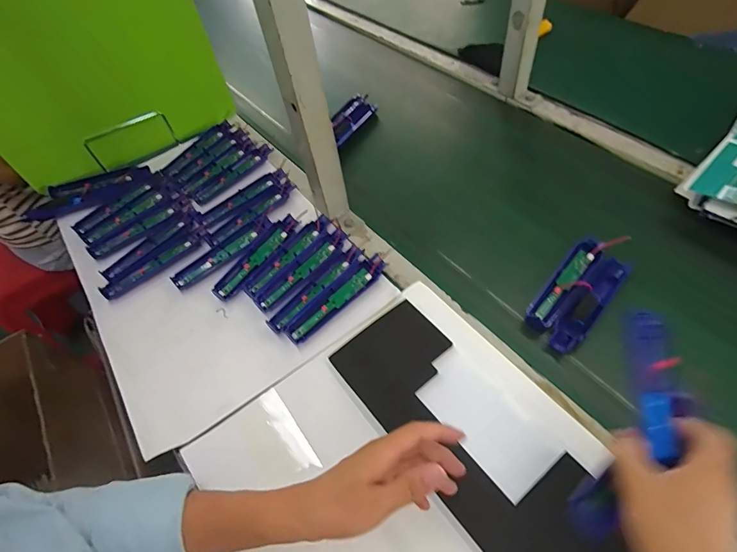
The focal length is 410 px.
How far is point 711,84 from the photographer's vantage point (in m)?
0.843

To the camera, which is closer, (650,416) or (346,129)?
(650,416)

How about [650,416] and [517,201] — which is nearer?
[650,416]

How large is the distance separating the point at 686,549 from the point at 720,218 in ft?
1.556

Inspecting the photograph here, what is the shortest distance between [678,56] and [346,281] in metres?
0.881

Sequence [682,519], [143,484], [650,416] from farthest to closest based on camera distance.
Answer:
[143,484] → [650,416] → [682,519]

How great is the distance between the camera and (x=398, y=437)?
1.168 ft

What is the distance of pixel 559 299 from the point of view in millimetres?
547

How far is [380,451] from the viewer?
1.130 feet

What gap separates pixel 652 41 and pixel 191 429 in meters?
1.138

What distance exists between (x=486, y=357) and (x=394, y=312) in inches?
5.13

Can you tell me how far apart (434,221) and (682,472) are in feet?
2.478

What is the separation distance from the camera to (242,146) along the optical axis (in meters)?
0.784

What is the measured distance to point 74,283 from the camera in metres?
1.093

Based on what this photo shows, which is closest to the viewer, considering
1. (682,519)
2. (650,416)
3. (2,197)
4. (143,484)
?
(682,519)

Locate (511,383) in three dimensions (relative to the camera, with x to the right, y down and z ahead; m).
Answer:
(0.173, 0.131, 0.498)

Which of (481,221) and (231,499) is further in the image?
(481,221)

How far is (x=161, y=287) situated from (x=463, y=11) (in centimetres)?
108.6

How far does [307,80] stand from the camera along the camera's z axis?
19.47 inches

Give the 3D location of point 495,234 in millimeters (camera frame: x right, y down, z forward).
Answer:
(314, -104, 1013)

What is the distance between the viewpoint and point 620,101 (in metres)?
0.922

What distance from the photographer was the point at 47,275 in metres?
1.043

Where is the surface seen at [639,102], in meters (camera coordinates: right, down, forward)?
(0.598, -0.383, 0.906)
